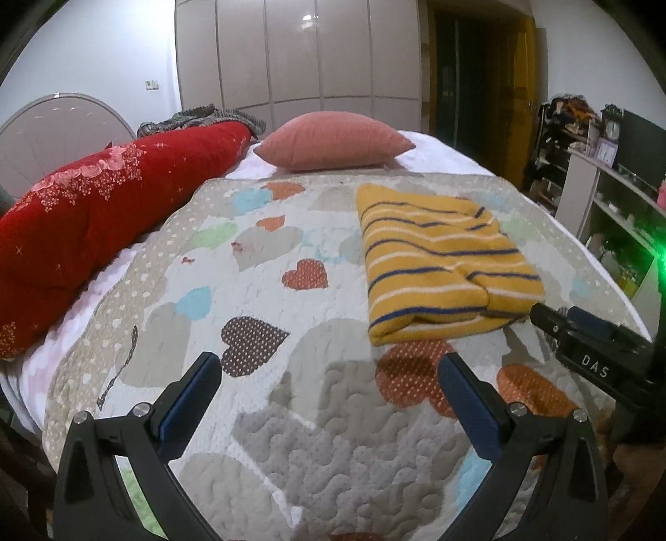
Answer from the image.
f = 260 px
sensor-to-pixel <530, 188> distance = 1.761 meters
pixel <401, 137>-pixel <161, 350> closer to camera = Pixel <161, 350>
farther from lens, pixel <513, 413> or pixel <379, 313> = Pixel <379, 313>
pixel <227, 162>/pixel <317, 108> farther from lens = Pixel <317, 108>
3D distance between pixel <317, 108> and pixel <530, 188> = 2.095 meters
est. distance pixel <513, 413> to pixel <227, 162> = 0.911 meters
